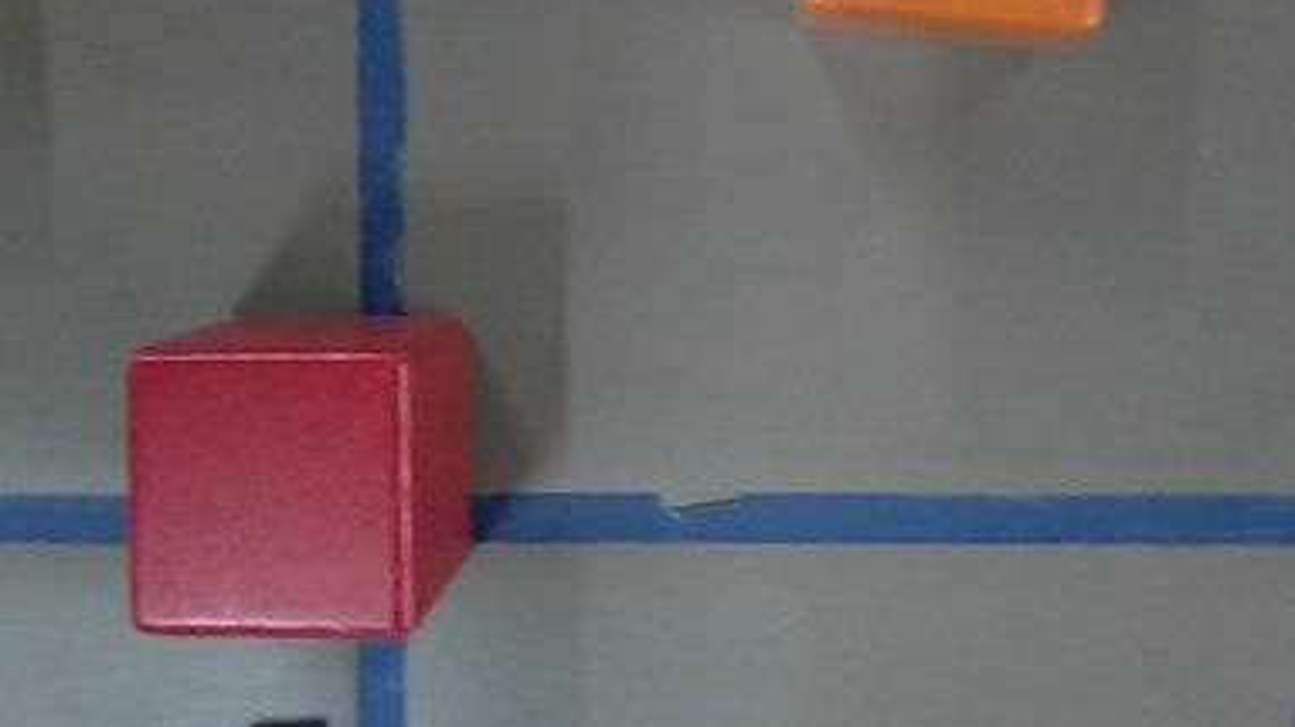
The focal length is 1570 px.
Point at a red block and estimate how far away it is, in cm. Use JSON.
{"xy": [297, 480], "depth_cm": 24.4}
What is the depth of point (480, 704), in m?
0.294
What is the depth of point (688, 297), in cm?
28.9
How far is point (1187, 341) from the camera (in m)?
0.285
